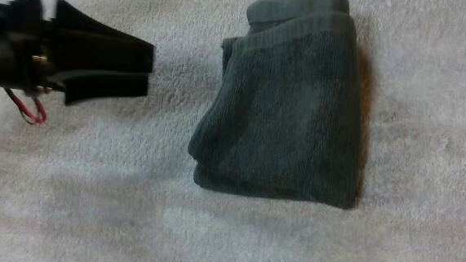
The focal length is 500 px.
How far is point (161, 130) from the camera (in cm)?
41.4
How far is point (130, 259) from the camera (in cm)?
39.5
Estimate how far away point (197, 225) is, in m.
0.378
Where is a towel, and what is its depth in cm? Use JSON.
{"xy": [278, 135], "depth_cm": 34.6}
